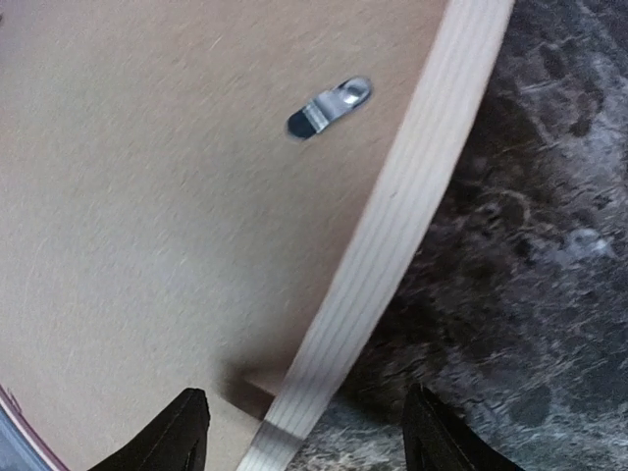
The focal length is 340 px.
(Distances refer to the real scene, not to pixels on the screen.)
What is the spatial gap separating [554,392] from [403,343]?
0.056 meters

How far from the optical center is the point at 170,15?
0.295 ft

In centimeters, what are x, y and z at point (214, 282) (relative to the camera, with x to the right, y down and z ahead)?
(-2.7, 1.4, 9.8)

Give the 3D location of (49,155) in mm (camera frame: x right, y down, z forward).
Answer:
(-111, -35, 114)

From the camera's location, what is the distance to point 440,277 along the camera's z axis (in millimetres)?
89

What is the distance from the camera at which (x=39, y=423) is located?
15.3cm

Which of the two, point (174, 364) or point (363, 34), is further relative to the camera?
point (174, 364)

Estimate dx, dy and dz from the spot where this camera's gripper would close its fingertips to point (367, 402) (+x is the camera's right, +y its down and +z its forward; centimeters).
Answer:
(2.0, 0.3, 0.6)

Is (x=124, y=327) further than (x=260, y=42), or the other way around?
(x=124, y=327)

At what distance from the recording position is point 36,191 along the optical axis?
4.71 inches

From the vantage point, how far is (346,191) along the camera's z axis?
0.084m

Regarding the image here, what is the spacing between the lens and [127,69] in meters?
0.097

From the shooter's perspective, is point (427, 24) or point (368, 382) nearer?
point (427, 24)

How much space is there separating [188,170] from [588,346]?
13.6 centimetres

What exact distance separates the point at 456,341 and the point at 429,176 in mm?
51

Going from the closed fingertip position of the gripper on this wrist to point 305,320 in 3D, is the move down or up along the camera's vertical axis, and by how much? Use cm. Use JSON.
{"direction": "up", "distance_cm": 2.8}

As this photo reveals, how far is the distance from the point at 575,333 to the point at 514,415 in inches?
1.32

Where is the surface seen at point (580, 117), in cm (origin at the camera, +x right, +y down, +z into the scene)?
(7.8, -3.4, 6.9)

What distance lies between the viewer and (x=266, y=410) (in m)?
0.100

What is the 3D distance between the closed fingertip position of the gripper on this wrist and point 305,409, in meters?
0.009

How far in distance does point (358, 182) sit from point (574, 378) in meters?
0.095

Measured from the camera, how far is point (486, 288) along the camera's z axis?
0.278 ft

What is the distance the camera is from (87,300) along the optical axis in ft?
0.382

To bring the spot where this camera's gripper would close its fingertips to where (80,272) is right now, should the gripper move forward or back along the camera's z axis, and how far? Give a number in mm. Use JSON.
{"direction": "forward", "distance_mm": 22}

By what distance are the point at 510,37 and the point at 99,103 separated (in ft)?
0.456
